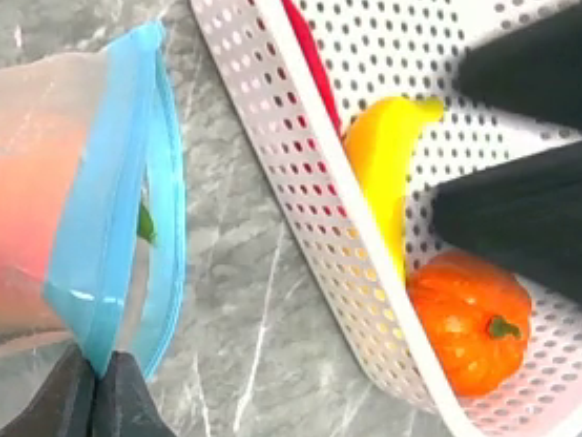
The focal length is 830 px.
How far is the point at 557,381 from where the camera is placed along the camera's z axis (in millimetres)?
503

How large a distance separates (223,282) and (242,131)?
8.0 centimetres

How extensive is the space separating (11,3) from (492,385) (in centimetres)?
32.8

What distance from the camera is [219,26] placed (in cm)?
39.7

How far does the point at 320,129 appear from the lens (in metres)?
0.36

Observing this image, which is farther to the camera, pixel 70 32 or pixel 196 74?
pixel 196 74

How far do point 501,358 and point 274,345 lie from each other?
0.415ft

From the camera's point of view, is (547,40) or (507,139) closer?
(547,40)

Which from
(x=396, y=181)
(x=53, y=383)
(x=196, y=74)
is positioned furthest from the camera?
(x=396, y=181)

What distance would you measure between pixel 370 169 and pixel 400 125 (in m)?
0.03

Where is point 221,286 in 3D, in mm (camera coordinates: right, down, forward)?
(-37, 36, 430)

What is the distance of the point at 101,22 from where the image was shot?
0.39m

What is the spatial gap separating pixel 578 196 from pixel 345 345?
1.073 ft

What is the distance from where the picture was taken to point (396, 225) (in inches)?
18.09

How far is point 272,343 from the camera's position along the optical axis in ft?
1.48

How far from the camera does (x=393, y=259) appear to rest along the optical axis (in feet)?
1.50

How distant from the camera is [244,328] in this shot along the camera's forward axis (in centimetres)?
43.9

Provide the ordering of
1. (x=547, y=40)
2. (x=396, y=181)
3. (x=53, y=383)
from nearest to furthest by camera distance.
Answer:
(x=53, y=383) < (x=547, y=40) < (x=396, y=181)

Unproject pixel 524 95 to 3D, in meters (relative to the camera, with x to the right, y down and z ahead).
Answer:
(0.060, -0.032, 0.232)

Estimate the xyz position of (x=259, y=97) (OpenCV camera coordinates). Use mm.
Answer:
(-16, -57, 399)

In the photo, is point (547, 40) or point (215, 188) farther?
point (215, 188)

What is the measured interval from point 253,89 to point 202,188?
2.31 inches

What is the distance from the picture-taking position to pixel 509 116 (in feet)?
0.78
